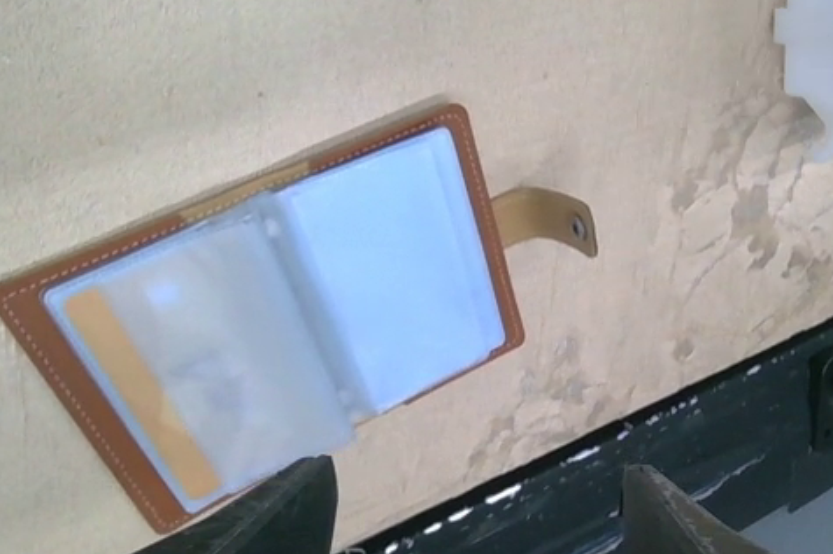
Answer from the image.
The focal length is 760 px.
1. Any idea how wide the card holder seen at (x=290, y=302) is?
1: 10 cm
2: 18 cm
1: 10 cm
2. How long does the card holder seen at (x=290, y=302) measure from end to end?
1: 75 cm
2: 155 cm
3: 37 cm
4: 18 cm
4: 18 cm
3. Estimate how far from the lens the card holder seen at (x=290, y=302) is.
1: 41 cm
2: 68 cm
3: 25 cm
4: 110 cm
3: 25 cm
